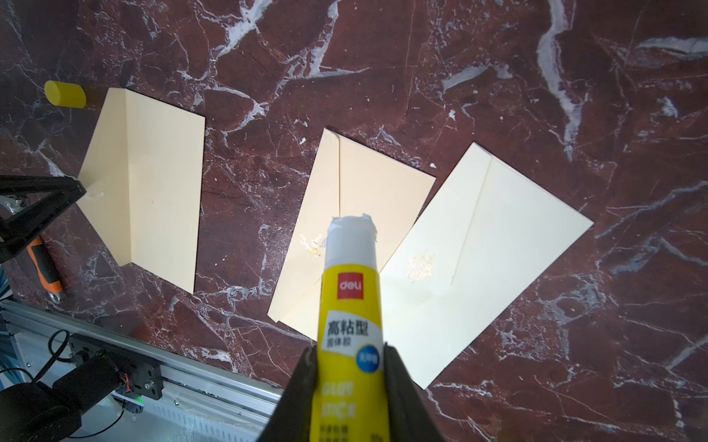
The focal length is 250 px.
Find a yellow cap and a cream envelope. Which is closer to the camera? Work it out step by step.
Yellow cap: at (65, 94), depth ~ 28.8 cm
Cream envelope: at (492, 229), depth ~ 21.8 cm
Comparison: 21.8 < 28.8
Answer: cream envelope
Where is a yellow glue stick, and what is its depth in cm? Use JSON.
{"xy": [350, 402], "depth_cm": 7.0}
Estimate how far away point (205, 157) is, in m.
0.28
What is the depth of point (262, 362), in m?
0.34
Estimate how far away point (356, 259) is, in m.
0.10
